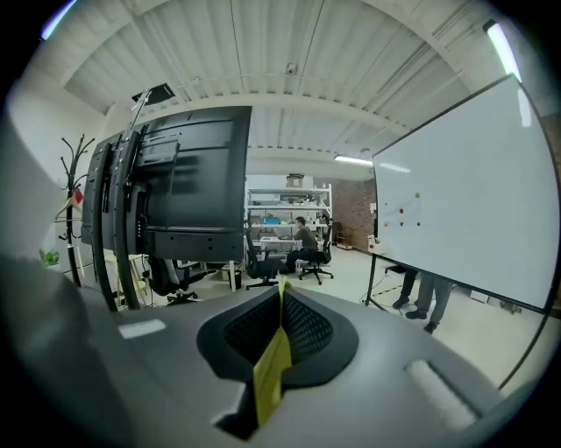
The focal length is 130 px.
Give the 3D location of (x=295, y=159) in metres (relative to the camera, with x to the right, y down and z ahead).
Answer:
(0.352, -1.593, 3.186)

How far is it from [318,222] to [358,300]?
1.816m

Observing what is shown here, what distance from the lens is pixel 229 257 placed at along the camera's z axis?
0.448 m

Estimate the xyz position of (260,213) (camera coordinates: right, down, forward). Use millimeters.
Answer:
(-521, -219, 3208)

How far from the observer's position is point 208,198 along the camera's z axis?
17.52 inches

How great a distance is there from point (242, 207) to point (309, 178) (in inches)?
147.29

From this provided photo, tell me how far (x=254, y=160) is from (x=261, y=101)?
1.751m

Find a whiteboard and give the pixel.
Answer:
(465, 202)

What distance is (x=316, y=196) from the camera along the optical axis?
3.246 metres

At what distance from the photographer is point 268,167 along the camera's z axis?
10.485ft

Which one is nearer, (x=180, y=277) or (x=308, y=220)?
(x=180, y=277)

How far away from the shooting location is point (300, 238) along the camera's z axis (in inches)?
92.56

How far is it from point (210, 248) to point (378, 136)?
10.845 ft

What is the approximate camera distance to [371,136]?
2122 mm

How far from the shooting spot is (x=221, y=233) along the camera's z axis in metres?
0.444

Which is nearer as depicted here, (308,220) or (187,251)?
(187,251)

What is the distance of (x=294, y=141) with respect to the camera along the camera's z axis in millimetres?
2647

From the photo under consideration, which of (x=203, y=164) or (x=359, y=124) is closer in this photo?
(x=203, y=164)
